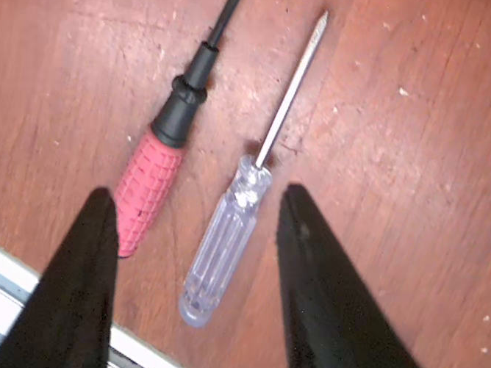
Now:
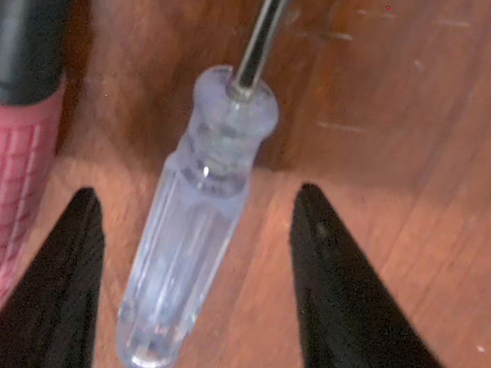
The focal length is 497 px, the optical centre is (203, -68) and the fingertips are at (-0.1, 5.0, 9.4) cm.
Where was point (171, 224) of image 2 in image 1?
[218, 232]
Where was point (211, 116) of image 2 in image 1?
[242, 174]
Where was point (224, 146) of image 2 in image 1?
[246, 191]
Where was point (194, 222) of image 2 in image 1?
[228, 231]
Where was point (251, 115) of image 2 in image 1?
[259, 177]
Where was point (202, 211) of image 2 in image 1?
[232, 225]
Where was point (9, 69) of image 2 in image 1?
[173, 131]
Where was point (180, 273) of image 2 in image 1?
[218, 260]
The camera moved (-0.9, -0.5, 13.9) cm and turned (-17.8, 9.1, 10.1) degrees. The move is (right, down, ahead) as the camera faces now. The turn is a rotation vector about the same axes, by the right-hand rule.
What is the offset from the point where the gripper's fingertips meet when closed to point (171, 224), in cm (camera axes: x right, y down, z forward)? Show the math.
Same point in image 1: (218, 232)
Lens distortion: small, but non-square pixels can throw off triangulation
Estimated depth: about 9.7 cm
Right of the camera: about -0.6 cm
Down from the camera: about 5.4 cm
From the fingertips = (right, down, depth) - fingertips = (-0.6, 5.4, 9.7) - (-0.1, 5.0, 9.4) = (-0.5, 0.4, 0.3) cm
Is that point where the fingertips would close? yes
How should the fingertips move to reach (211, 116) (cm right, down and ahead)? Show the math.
Same point in image 1: (242, 174)
Lens distortion: small, but non-square pixels can throw off triangulation
Estimated depth: about 8.9 cm
Right of the camera: about 0.1 cm
Down from the camera: about 3.1 cm
From the fingertips = (right, down, depth) - fingertips = (0.1, 3.1, 8.9) - (-0.1, 5.0, 9.4) = (0.2, -1.9, -0.5) cm
Is that point where the fingertips would close? no
